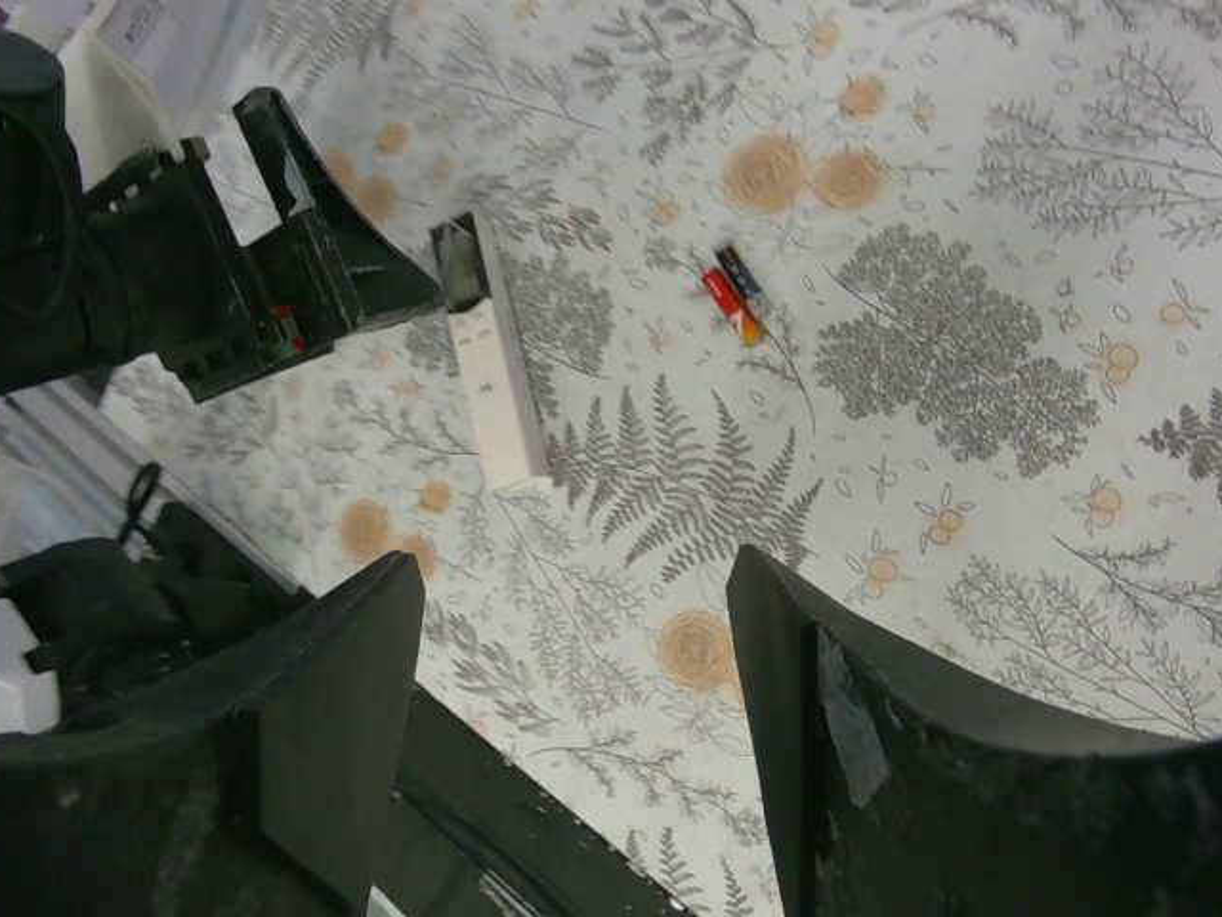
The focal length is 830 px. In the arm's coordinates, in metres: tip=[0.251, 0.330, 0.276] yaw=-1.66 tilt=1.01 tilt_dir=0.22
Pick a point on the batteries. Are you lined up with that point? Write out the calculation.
Batteries: pixel (734, 295)
Going straight down, the gripper lands at: (825, 537)
Offset right in the picture ~ -0.039 m
Offset up in the picture ~ 0.118 m
Picture right, in the arm's axes = (cos(yaw), sin(yaw)) = (cos(-1.66), sin(-1.66)) = (-0.089, -0.996)
Picture up, in the arm's axes = (-sin(yaw), cos(yaw)) = (0.996, -0.089)
Move = offset right * picture right + offset up * picture up = -0.039 * (-0.089, -0.996) + 0.118 * (0.996, -0.089) = (0.121, 0.028) m
Goal = tip + move = (0.251, 0.330) + (0.121, 0.028) = (0.372, 0.358) m
Distance to move = sqrt(0.121**2 + 0.028**2) = 0.124 m
Lined up (within 0.02 m)? 0.124 >= 0.02, so no
